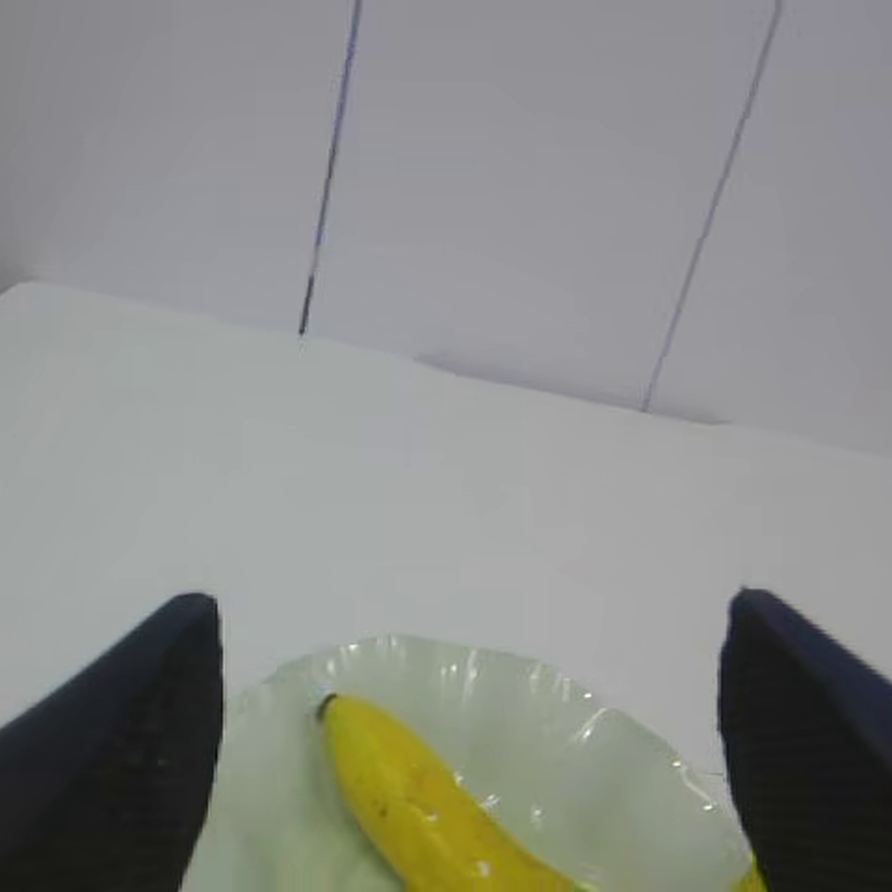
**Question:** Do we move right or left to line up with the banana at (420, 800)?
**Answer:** Left.

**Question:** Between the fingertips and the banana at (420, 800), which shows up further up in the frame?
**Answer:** The fingertips.

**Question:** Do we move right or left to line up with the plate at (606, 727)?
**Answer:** Right.

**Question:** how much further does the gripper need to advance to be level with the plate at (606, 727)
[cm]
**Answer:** 24.7 cm.

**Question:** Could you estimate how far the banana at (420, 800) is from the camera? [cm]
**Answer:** 37.0 cm.

